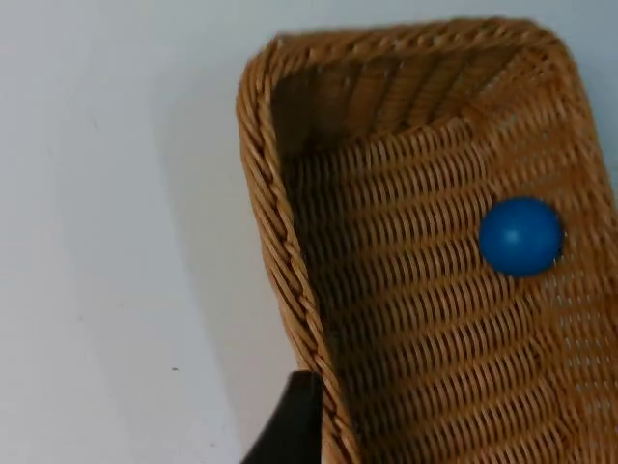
The basket at <290, 251> sits 10.0 inches from the camera.
Of the two, point <80, 137> and point <488, 182>, the farther is point <488, 182>.
Point <434, 269> appears at a camera distance of 13.4 inches.
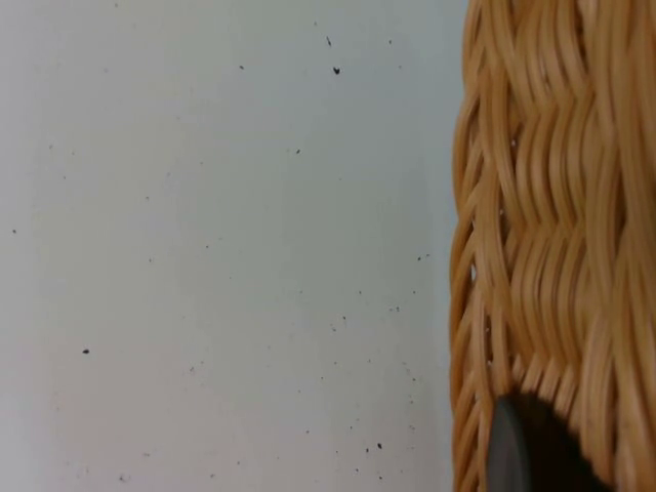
The outer weave at <542, 226> sits 4.1 inches from the camera.
Of the two, point <290, 405> and point <637, 444>, the farther is point <290, 405>.
Point <270, 49> appears at a camera distance of 8.8 inches.
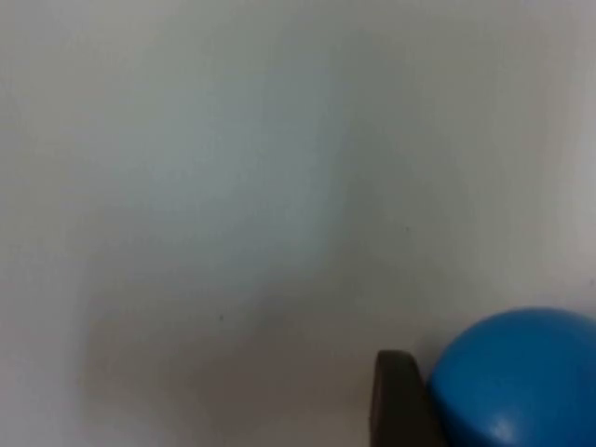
The blue ball at <521, 377> sits 4.1 inches from the camera.
Point <138, 79> appears at a camera distance of 5.4 inches.
